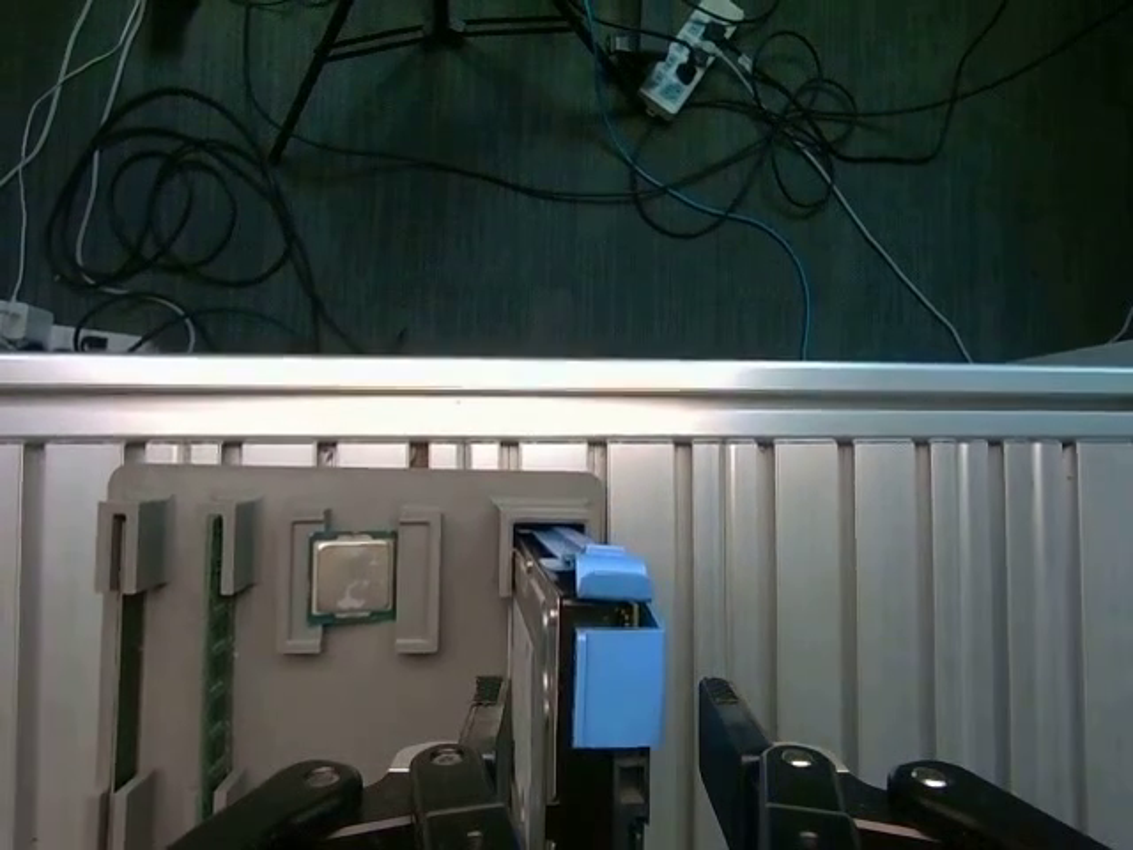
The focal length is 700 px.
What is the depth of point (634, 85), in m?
1.190
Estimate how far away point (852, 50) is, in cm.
125.8
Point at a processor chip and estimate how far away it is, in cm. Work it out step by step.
Position in the image: (351, 562)
Endpoints: (351, 533), (351, 622)
Apparent size = 622 - 533 = 89 px
True size: about 3.7 cm
Distance = focal length * true size / apparent size = 700 * 3.7 / 89 = 29.1 cm
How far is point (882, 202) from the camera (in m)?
1.256
